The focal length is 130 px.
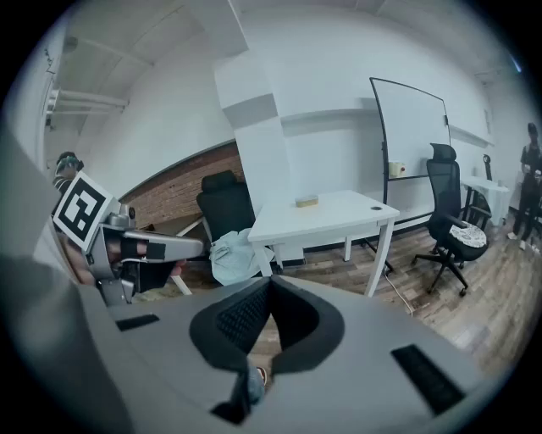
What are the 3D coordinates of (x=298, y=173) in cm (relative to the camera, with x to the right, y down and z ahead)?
(26.3, -39.7, 117.6)

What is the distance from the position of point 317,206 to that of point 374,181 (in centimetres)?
87.7

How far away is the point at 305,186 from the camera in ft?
3.965

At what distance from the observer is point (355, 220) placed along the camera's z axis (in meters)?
0.522

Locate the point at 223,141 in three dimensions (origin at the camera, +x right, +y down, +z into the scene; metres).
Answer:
(-0.434, -0.664, 1.037)

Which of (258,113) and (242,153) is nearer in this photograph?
(258,113)

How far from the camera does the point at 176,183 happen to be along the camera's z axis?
1.354 metres

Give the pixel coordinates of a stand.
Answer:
(411, 127)

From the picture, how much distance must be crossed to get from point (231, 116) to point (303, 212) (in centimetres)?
90.2

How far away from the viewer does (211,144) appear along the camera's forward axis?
1051mm

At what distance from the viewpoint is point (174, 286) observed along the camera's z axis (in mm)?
1275

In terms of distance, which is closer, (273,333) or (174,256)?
(174,256)

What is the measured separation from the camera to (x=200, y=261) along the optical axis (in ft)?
5.474

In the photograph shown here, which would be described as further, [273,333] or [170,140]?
[170,140]

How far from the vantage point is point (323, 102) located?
2.657 feet

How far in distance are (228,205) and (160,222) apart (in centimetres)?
134.9

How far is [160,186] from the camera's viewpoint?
1391mm

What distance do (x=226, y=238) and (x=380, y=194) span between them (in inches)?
63.96
